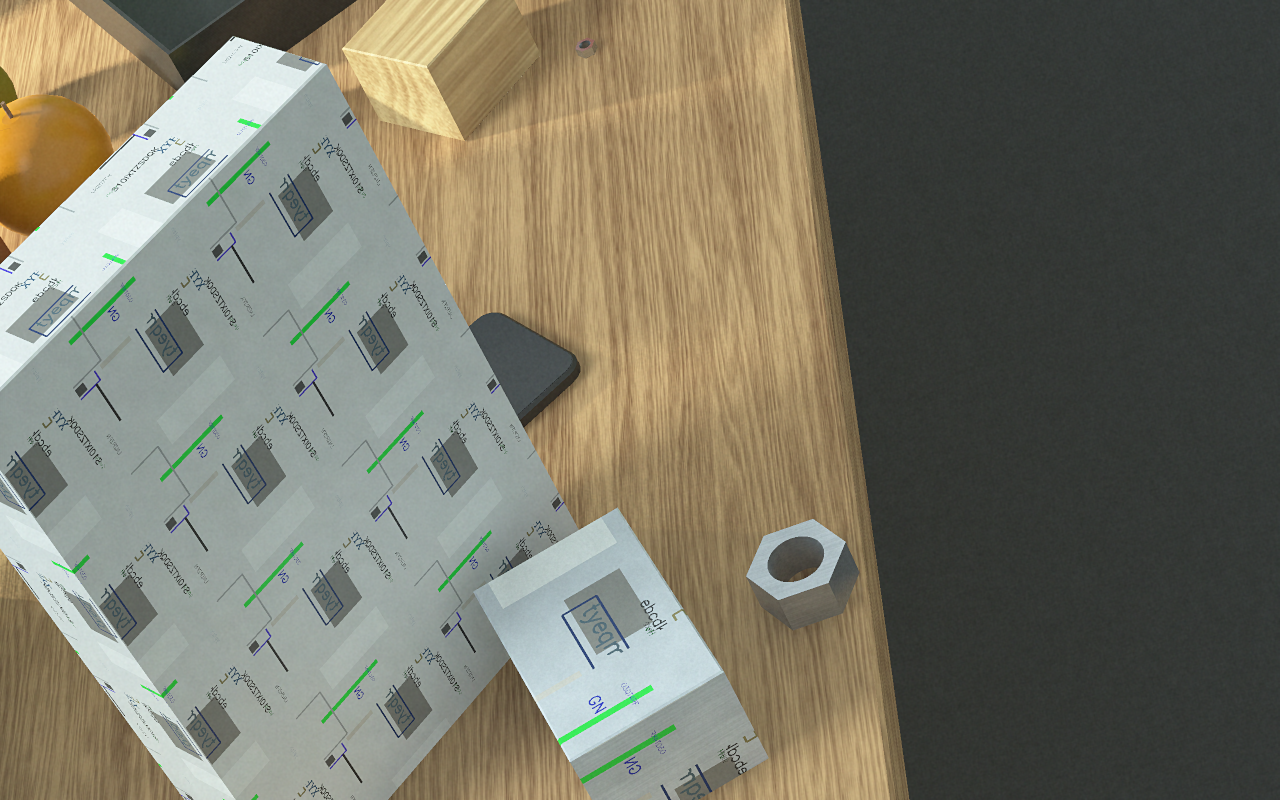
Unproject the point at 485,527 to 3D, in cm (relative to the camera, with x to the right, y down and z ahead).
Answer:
(-6.5, 5.4, 133.5)

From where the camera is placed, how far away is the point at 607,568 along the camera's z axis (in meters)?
1.303

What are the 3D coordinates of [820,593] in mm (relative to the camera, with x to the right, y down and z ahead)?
(75, 80, 1311)

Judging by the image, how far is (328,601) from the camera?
1.278 meters

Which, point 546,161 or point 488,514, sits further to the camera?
point 546,161

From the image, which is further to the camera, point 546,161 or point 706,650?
point 546,161

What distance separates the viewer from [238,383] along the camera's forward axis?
1.211m

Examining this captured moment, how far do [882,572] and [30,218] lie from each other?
2.595ft

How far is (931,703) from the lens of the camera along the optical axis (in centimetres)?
214.8

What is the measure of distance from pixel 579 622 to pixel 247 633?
13.6 centimetres

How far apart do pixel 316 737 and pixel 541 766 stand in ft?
0.315

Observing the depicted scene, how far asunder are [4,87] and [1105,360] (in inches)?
35.59

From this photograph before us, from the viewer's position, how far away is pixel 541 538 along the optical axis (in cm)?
136.3

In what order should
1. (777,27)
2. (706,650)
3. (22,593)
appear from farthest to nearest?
(777,27), (22,593), (706,650)

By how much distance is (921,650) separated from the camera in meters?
2.184

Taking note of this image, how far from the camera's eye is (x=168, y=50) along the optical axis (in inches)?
67.57

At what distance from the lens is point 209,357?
119.6cm
